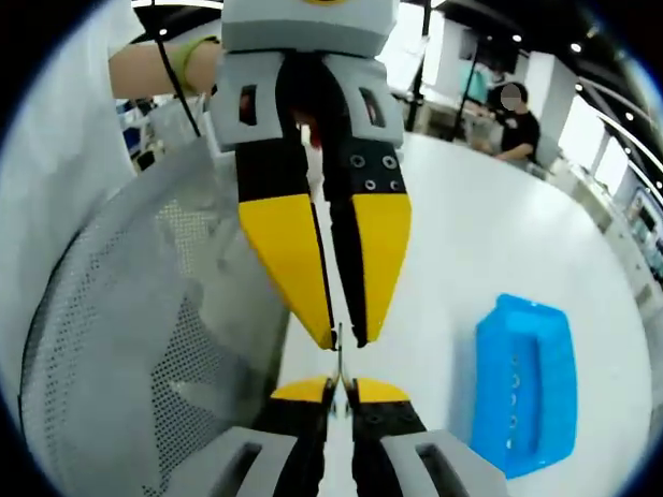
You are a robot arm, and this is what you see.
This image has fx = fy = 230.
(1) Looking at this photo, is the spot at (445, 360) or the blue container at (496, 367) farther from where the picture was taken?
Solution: spot at (445, 360)
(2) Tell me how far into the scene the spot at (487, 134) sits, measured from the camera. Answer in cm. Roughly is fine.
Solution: 165
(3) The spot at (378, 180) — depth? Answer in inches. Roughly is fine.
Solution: 3
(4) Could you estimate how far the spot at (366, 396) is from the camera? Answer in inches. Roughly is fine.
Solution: 3
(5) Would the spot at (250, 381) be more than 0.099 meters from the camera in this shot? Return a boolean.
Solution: true
